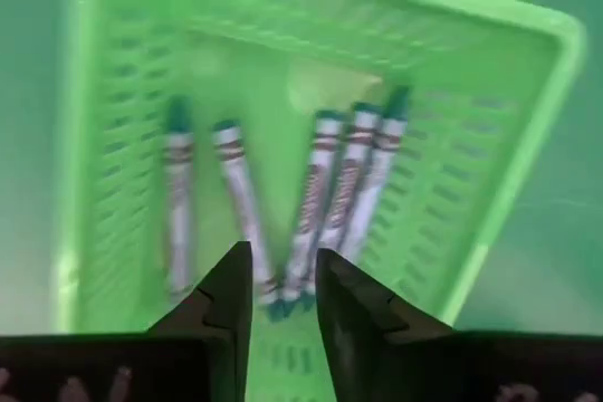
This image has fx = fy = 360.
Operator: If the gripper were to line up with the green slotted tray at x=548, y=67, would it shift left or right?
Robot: right
